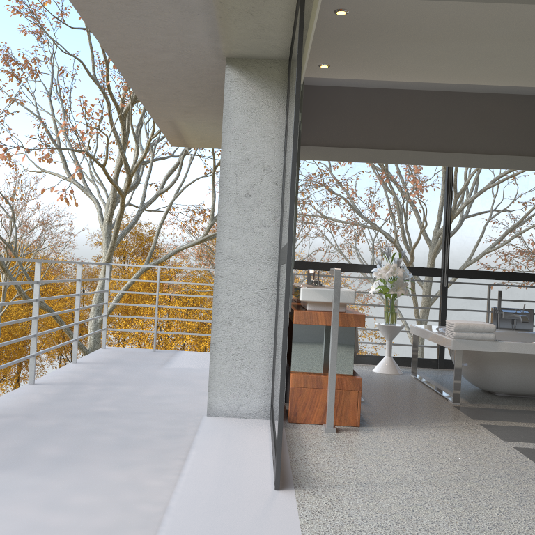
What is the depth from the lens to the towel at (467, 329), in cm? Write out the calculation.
Edges: (445, 328), (495, 331)
Actual span across the line of sight ≈ 39.9 cm
Span in the image = √((495 - 445)² + (331 - 328)²) = 50 px
Focal length ≈ 620 px
Depth = focal length · actual span / span in the image = 620 · 39.9 / 50 = 494.8 cm
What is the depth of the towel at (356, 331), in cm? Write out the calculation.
Edges: (356, 310), (356, 356)
Actual span across the line of sight ≈ 35.6 cm
Span in the image = 356 - 310 = 46 px
Depth = focal length · actual span / span in the image = 620 · 35.6 / 46 = 479.8 cm
